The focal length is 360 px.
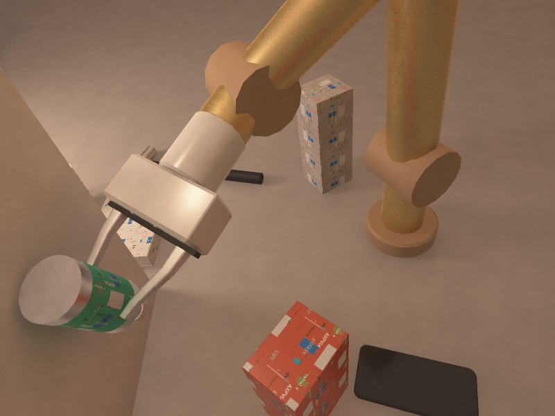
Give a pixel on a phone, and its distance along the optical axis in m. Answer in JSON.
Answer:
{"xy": [415, 383], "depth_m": 0.457}

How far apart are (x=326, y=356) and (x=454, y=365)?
0.721 feet

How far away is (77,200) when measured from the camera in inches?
16.93

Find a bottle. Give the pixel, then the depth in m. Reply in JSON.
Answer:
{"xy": [77, 296], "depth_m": 0.311}

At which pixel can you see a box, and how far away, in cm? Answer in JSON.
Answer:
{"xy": [300, 365], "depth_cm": 35.1}

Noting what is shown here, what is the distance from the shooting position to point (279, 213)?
0.706 m

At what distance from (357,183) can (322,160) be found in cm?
11.0

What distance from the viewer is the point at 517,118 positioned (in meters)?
0.808

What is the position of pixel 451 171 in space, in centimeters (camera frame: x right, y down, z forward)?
(24.1, -5.0, 50.1)

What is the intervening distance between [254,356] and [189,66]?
1122 mm

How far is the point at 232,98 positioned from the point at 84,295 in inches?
9.94

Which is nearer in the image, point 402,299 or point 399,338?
point 399,338

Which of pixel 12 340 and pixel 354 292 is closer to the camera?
pixel 12 340

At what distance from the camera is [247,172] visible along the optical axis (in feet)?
2.508

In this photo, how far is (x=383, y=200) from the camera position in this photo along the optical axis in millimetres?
574

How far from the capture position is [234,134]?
1.359ft

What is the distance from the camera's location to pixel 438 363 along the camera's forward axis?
470 mm

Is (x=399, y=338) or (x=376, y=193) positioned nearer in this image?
(x=399, y=338)

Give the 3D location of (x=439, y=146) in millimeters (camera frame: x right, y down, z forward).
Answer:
(213, -81, 477)

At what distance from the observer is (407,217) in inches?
21.99
